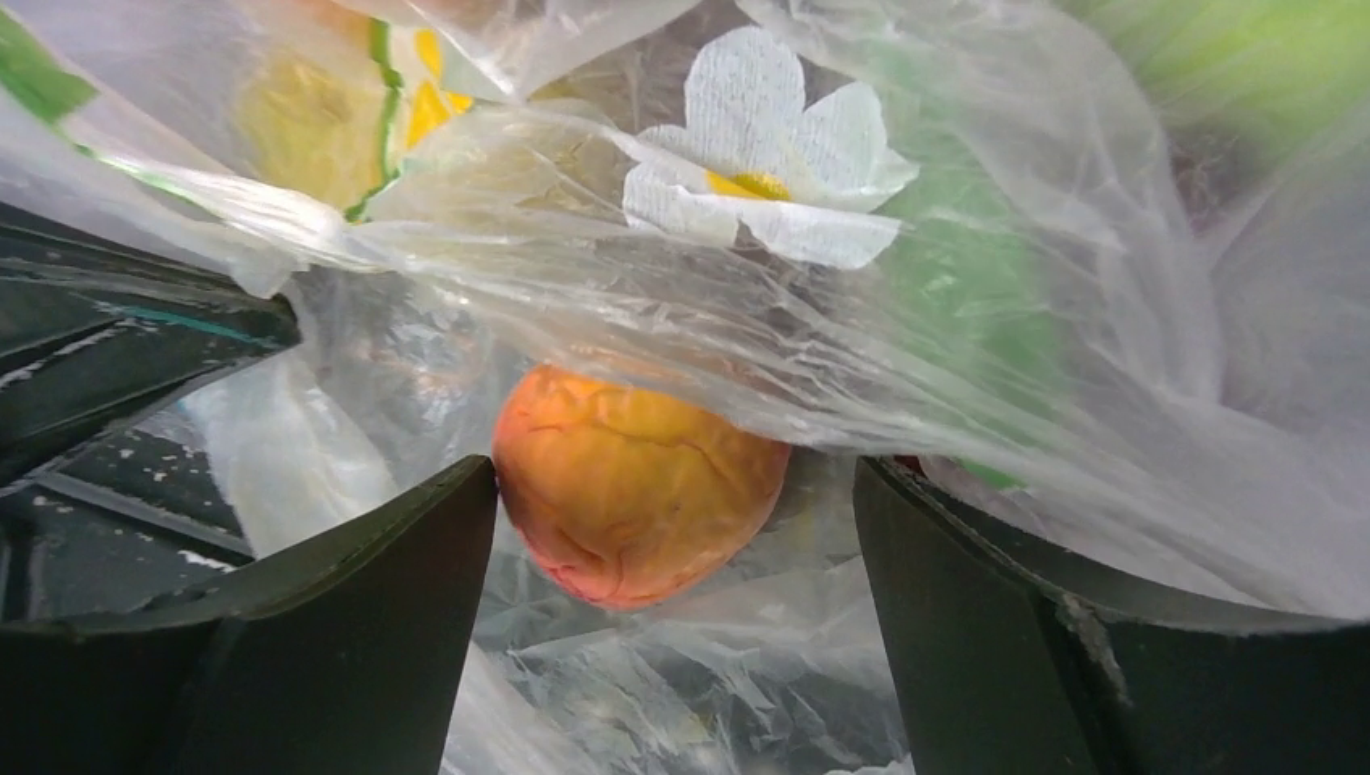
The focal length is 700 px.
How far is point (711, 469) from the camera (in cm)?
13.8
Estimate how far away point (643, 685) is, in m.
0.19
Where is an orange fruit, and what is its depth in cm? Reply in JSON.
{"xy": [640, 483], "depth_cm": 13.4}
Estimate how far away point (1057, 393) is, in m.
0.14
